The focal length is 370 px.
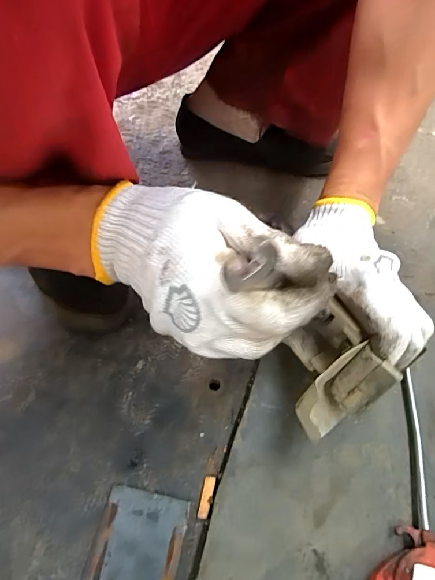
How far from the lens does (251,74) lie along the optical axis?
47.5 cm

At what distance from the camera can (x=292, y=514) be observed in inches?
11.89

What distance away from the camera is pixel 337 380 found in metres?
0.312

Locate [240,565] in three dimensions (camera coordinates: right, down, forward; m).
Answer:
(0.018, 0.216, 0.277)

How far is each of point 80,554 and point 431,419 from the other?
33.9cm

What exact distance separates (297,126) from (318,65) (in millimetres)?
73

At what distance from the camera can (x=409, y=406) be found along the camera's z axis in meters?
0.358

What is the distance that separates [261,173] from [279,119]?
10.4 centimetres

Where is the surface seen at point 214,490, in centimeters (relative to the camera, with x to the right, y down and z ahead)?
(-0.3, 17.8, 31.8)

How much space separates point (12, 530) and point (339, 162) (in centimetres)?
42.4

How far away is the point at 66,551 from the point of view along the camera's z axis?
29.2 centimetres

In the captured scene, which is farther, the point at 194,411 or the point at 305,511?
the point at 194,411

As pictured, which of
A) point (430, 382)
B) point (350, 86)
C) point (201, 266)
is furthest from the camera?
point (430, 382)

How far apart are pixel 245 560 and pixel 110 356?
0.745ft

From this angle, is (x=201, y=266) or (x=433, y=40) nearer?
(x=201, y=266)

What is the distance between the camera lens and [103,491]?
0.319 metres

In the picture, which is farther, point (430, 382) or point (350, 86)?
point (430, 382)

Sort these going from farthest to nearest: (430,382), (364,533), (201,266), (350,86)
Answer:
(430,382) → (350,86) → (364,533) → (201,266)

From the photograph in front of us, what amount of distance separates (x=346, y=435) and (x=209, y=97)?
44.8cm

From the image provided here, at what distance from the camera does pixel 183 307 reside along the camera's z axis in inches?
8.43

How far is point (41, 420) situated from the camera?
0.353m

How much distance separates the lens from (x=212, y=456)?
1.116 feet

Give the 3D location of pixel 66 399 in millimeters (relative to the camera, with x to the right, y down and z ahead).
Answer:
(-151, 110, 366)
